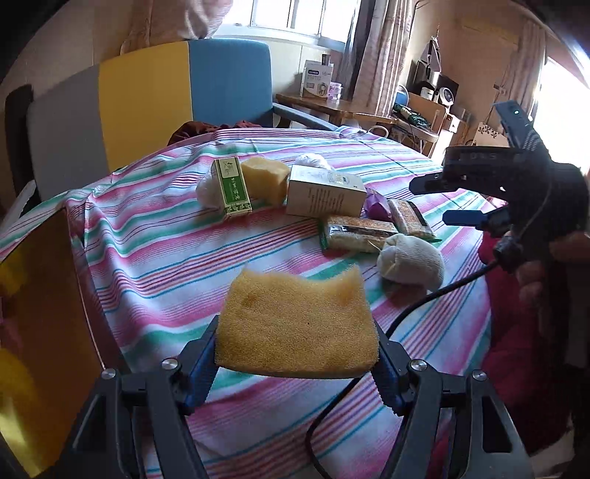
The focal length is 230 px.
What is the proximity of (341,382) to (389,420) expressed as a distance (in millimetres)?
51

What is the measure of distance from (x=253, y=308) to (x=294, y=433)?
95 millimetres

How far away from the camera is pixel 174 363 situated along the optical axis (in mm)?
71

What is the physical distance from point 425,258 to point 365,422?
16.2 centimetres

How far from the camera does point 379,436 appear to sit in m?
0.117

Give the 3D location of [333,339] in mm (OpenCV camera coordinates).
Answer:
(17, 35, 92)

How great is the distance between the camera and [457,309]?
205mm

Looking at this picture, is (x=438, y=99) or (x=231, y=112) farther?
(x=438, y=99)

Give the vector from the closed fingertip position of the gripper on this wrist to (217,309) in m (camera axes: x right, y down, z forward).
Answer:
(-0.063, 0.008, 0.049)

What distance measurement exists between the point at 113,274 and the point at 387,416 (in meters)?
0.269

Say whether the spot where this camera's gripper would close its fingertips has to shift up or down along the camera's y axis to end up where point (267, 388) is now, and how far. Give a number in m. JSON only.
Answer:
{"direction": "down", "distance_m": 0.056}

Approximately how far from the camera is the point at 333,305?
0.346 ft

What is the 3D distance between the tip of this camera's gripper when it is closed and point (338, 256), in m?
0.129

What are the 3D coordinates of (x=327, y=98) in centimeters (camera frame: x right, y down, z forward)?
(19.2, -90.2, 104.2)

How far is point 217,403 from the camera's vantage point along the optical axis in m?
0.121

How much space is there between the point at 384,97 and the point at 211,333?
71.34 inches

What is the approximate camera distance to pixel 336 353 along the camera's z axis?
0.087 meters

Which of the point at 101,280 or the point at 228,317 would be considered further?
the point at 101,280

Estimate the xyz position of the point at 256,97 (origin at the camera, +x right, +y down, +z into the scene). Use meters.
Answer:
(-0.161, -0.703, 0.802)

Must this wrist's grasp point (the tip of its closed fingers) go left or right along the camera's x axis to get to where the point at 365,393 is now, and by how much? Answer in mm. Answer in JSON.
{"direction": "right", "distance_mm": 54}

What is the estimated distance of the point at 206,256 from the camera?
0.219 meters

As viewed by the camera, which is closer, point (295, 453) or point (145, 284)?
point (295, 453)

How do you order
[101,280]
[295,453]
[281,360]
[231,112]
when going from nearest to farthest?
1. [281,360]
2. [295,453]
3. [101,280]
4. [231,112]

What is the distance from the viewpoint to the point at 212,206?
267 millimetres

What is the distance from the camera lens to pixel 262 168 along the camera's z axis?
0.844 ft

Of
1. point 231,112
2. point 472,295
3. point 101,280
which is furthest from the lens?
point 231,112

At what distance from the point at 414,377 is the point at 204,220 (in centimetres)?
26.2
